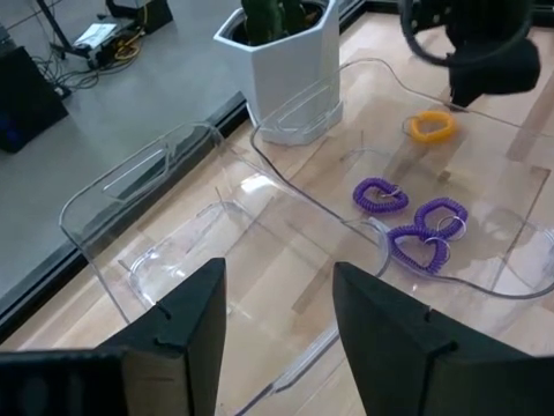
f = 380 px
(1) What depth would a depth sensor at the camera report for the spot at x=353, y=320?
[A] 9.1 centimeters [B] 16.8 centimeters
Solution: [A] 9.1 centimeters
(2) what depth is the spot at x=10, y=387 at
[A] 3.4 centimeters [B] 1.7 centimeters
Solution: [A] 3.4 centimeters
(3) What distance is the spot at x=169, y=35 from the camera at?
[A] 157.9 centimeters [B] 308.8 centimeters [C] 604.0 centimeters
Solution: [B] 308.8 centimeters
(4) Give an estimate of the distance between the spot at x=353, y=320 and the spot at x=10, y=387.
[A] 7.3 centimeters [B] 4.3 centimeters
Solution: [A] 7.3 centimeters
